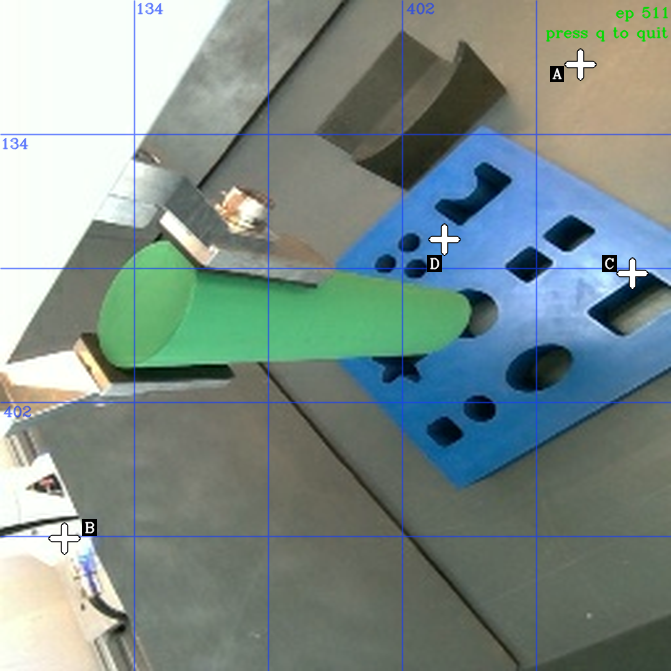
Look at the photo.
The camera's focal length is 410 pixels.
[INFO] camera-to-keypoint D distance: 37.2 cm
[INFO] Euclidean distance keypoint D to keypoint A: 18.9 cm
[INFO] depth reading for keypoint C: 30.0 cm
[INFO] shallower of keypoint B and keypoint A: keypoint A
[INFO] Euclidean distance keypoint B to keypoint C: 68.5 cm
